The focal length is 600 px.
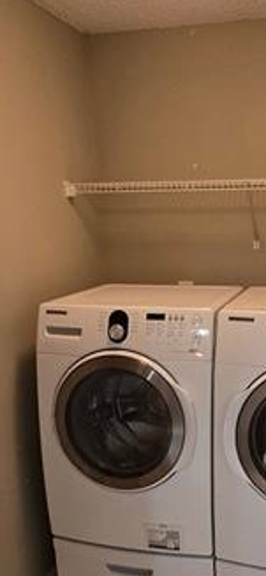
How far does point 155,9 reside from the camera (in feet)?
7.89

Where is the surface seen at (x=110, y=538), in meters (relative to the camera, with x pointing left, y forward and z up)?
(0.08, 2.02, -0.88)

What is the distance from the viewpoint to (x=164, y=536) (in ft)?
6.37

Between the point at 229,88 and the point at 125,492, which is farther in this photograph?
the point at 229,88

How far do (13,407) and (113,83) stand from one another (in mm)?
1471

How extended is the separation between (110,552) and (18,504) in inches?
15.1

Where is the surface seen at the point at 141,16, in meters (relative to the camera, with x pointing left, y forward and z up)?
(-0.05, 2.49, 1.03)

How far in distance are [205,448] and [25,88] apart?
1.42m

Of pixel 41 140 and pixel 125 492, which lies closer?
pixel 125 492

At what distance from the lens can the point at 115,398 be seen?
2.02m

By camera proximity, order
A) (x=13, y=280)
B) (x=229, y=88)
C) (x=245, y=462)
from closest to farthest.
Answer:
(x=245, y=462) < (x=13, y=280) < (x=229, y=88)

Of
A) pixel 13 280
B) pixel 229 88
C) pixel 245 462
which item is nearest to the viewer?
pixel 245 462

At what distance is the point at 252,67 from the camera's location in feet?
8.24

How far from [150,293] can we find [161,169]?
0.74 metres

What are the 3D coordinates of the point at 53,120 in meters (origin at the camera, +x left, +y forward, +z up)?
(0.29, 2.45, 0.62)

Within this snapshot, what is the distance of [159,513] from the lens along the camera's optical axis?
193 centimetres

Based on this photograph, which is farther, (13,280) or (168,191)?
(168,191)

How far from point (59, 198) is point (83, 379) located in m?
0.82

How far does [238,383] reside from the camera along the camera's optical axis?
1772 millimetres

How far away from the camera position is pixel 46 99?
7.93 ft

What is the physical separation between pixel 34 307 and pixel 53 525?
31.6 inches

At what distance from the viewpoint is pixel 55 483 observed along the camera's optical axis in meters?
2.07

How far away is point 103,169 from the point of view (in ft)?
9.24
